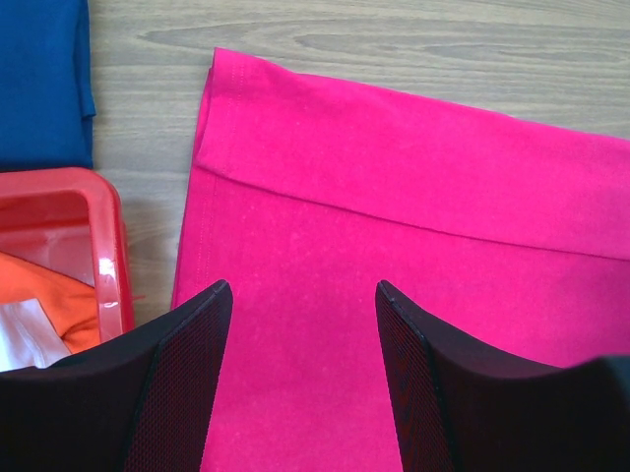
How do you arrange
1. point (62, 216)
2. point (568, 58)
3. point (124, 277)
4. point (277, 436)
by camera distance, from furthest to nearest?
point (568, 58) → point (277, 436) → point (62, 216) → point (124, 277)

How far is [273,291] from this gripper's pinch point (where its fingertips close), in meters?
0.146

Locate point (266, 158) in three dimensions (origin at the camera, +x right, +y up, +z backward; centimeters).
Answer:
(-4.0, 6.3, -29.8)

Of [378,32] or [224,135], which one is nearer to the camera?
[224,135]

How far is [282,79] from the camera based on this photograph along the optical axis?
29.8 centimetres

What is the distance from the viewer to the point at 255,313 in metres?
0.288

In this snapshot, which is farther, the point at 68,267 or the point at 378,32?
the point at 378,32

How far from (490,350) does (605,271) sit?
1.120ft

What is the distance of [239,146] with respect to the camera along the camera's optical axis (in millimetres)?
293

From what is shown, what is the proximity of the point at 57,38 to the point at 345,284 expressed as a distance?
0.874 ft

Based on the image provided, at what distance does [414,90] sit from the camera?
332mm

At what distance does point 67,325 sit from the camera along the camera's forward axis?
0.828 feet

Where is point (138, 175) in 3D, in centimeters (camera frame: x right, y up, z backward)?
(-13.4, 4.9, -28.7)

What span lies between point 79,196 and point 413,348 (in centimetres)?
20.3

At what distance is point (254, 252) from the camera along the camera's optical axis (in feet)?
0.958

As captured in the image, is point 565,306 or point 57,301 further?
point 565,306

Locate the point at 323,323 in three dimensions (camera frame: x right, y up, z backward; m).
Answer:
(0.004, -0.063, -0.295)

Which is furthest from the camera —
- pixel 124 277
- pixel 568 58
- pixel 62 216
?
pixel 568 58

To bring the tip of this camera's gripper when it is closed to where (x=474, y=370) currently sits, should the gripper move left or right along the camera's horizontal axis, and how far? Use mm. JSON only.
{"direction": "right", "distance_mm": 33}

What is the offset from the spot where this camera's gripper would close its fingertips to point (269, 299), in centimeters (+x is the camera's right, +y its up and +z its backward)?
(-3.0, -2.5, -14.1)

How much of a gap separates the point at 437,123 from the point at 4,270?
13.39 inches

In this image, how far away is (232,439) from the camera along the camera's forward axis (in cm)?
27.7

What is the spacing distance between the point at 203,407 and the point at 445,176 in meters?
0.272

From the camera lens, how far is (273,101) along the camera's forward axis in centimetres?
30.1

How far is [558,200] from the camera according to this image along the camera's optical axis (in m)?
0.338

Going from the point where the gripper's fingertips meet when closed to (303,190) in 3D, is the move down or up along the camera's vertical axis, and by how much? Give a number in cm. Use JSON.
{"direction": "up", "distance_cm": 5.8}

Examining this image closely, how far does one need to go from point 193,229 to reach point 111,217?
8.2 cm
